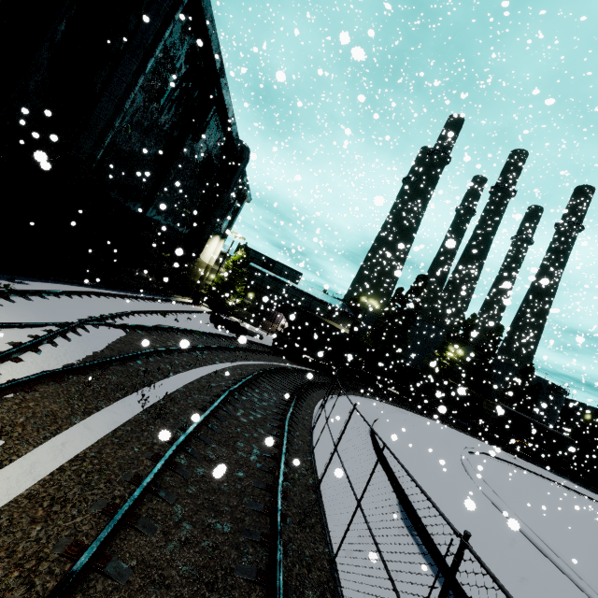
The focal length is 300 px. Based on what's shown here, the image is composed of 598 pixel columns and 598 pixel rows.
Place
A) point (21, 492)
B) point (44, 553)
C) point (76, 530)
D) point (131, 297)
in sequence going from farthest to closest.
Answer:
point (131, 297) > point (21, 492) > point (76, 530) > point (44, 553)

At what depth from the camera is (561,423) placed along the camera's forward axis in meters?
63.4

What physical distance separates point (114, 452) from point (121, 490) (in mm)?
953

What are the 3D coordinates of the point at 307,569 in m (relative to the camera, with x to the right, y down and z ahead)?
(0.13, 3.95, 4.37)

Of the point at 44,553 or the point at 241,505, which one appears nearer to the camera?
the point at 44,553

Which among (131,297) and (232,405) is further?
(131,297)

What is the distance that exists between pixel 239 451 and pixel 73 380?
382 cm

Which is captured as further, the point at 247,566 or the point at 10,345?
the point at 10,345

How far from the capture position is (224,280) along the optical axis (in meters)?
39.3

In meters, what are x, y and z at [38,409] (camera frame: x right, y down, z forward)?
(-4.33, 1.84, 4.98)

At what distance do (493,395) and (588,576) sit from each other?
55716mm

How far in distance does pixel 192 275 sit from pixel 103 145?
24.5 meters

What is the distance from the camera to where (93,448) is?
190 inches

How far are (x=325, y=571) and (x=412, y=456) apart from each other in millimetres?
10243

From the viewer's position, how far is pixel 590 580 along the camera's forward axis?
9.72 m

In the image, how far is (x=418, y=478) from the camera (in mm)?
10594

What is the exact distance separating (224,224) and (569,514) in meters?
40.1

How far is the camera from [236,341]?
21641 mm

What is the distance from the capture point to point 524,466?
98.9 ft

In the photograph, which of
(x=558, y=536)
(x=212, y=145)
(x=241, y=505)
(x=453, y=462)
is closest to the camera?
(x=241, y=505)

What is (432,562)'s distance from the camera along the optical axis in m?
6.91

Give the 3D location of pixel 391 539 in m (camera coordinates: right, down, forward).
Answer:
(1.96, 5.13, 6.38)

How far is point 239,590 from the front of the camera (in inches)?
140
